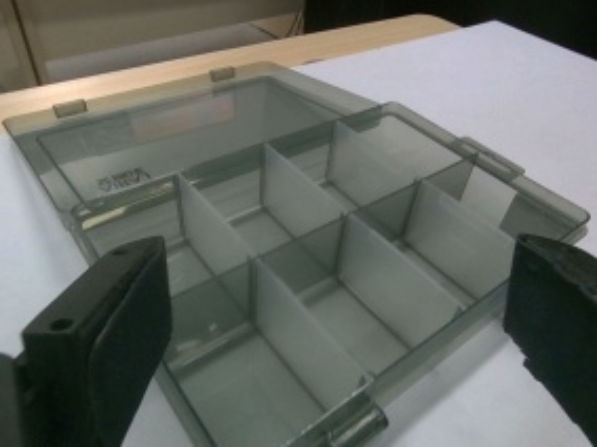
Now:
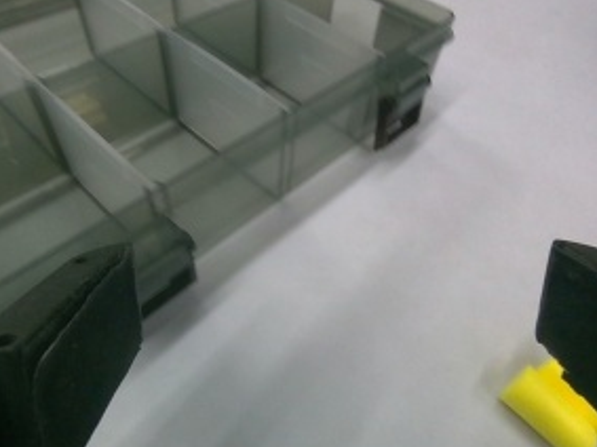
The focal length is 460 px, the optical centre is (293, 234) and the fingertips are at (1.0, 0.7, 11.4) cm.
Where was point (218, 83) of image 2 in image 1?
[390, 264]
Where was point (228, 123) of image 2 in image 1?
[392, 295]
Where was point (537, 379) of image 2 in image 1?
out of view
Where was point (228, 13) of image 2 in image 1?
[395, 196]
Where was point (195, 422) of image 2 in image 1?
out of view
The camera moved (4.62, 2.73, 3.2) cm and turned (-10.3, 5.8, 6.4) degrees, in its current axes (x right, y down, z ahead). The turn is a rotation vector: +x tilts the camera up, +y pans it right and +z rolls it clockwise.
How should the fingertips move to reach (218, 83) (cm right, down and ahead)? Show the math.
Match in image 1: (390, 264)
Lens distortion: small
Corrected for the turn = (390, 264) rotated by (10.3, -5.8, -6.4) degrees = (341, 173)
Disparity in x = 341 - 218 = 123 px
Pixels from centre = 341 - 293 = 48 px
Depth = (focal length · move right - pixels from centre · move ahead) / disparity = (460 · 4.62 - 48 · 3.2) / 123 = (2125.2 - 153.6) / 123 = 1971.6 / 123 = 16.0 cm
Right of the camera = (x - centre x) · depth / focal length = (218 - 293) · 16.0 / 460 = -2.6 cm
Down from the camera = (y - centre y) · depth / focal length = (83 - 234) · 16.0 / 460 = -5.3 cm
From the fingertips = (right, down, depth) - fingertips = (-2.6, -5.3, 16.0) - (1.0, 0.7, 11.4) = (-3.6, -6.0, 4.6) cm
Is that point where the fingertips would close? no
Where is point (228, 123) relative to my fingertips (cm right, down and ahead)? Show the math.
Match in image 1: (392, 295)
Lens distortion: small
Corrected for the turn = (392, 295) rotated by (10.3, -5.8, -6.4) degrees = (345, 203)
Disparity in x = 345 - 228 = 117 px
Pixels from centre = 345 - 293 = 52 px
Depth = (focal length · move right - pixels from centre · move ahead) / disparity = (460 · 4.62 - 52 · 3.2) / 117 = (2125.2 - 166.4) / 117 = 1958.8 / 117 = 16.7 cm
Right of the camera = (x - centre x) · depth / focal length = (228 - 293) · 16.7 / 460 = -2.4 cm
Down from the camera = (y - centre y) · depth / focal length = (123 - 234) · 16.7 / 460 = -4.0 cm
From the fingertips = (right, down, depth) - fingertips = (-2.4, -4.0, 16.7) - (1.0, 0.7, 11.4) = (-3.4, -4.7, 5.3) cm
Is that point where the fingertips would close? no
